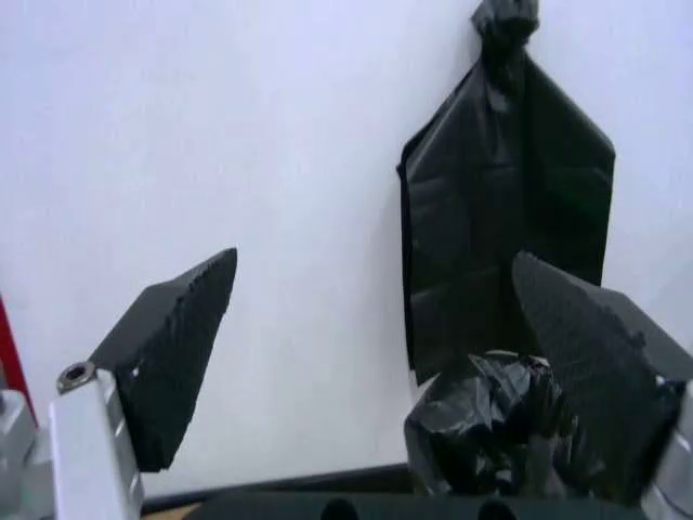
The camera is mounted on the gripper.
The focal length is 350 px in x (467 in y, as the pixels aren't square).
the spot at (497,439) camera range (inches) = 16.6
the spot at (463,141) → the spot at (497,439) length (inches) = 11.8
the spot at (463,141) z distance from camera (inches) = 19.8
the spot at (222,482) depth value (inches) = 24.7
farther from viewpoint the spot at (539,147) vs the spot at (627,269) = spot at (627,269)
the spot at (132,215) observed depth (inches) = 20.5
